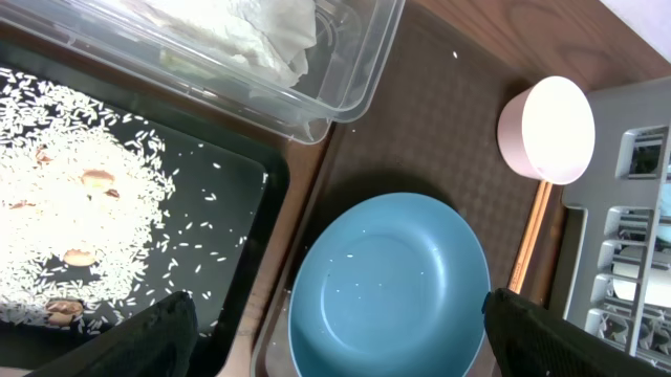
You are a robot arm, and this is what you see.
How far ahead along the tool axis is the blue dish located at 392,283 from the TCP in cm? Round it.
approximately 19 centimeters
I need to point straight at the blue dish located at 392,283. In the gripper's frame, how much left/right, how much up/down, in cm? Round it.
right 5 centimeters, down 16 centimeters
